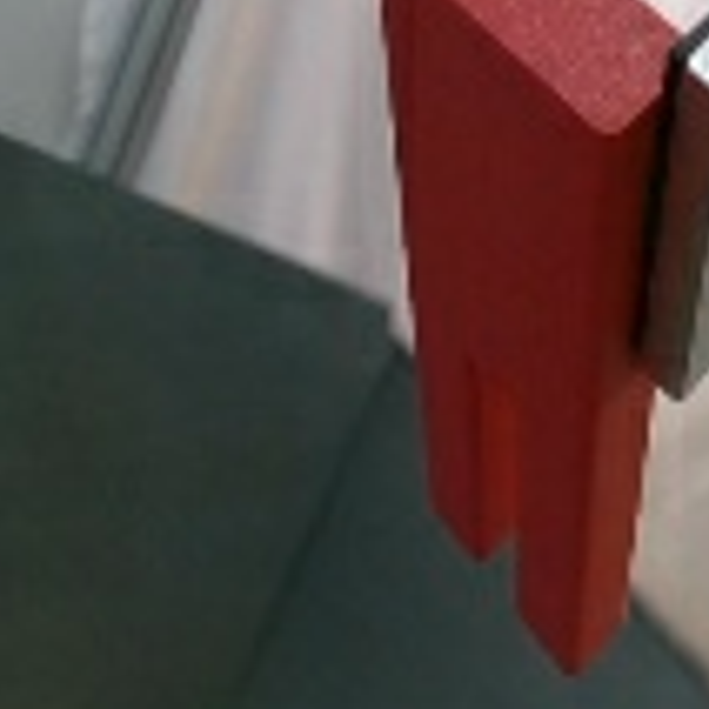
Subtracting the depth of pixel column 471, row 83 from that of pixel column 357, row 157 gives 77 cm.
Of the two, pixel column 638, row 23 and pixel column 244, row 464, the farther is pixel column 244, row 464.
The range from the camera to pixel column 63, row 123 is 109 cm.
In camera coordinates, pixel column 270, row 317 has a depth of 61 cm.
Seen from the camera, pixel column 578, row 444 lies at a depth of 14 cm.
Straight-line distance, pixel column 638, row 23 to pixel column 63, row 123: 104 cm.
